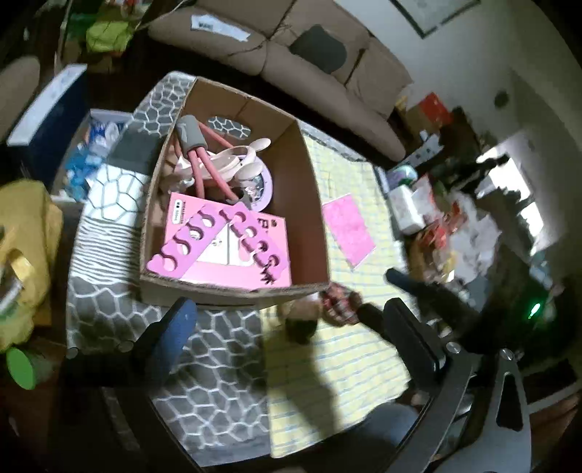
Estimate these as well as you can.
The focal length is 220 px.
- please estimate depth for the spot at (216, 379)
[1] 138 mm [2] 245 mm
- [2] 245 mm
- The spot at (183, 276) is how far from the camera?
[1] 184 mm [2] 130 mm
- [1] 184 mm
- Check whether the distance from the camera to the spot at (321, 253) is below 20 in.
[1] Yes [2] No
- [1] Yes
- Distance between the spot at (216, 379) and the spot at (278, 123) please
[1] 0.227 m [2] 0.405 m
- [2] 0.405 m
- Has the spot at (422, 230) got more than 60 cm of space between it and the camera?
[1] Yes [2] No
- [1] Yes
